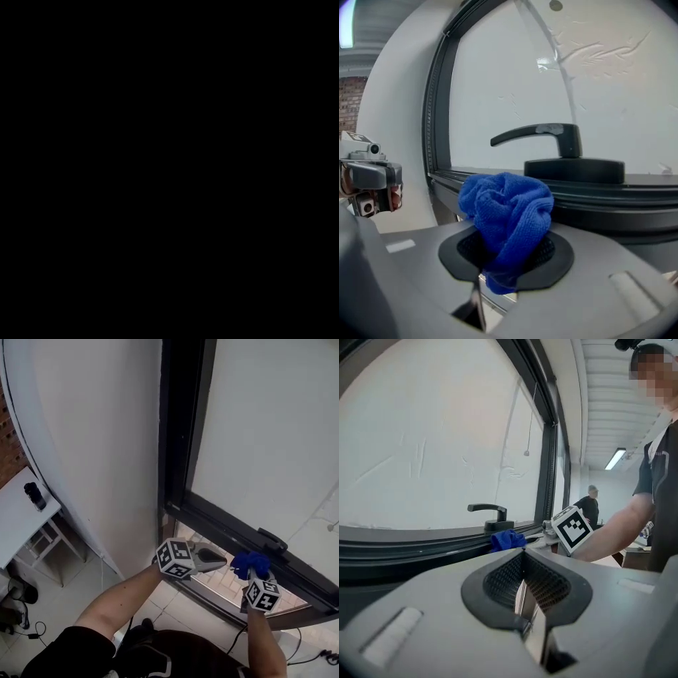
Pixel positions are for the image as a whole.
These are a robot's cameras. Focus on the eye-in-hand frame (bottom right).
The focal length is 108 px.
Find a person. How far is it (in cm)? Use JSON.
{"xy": [589, 505], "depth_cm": 196.8}
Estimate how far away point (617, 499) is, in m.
2.849
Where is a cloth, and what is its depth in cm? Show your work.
Pixel: (507, 541)
Opposite edges: (490, 542), (524, 536)
Size in the image = √((524 - 490)² + (542 - 536)²) = 35 px
Actual size ≈ 7.4 cm
Depth = focal length · actual size / size in the image = 108 · 7.4 / 35 = 22.8 cm
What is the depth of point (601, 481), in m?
3.183
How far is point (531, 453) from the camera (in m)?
0.578
